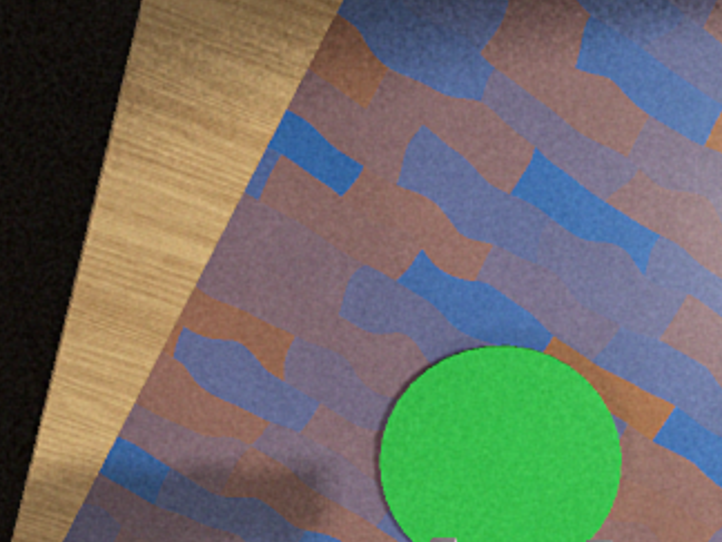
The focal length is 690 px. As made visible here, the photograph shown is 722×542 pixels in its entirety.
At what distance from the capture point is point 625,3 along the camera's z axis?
0.762 ft

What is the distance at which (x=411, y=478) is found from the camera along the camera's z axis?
0.25 metres

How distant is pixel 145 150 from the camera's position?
0.27m

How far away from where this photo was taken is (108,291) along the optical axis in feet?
0.89

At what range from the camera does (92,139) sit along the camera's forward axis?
923 mm

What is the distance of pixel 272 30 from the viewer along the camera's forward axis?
25.7 cm

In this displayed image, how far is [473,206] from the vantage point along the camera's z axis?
244mm
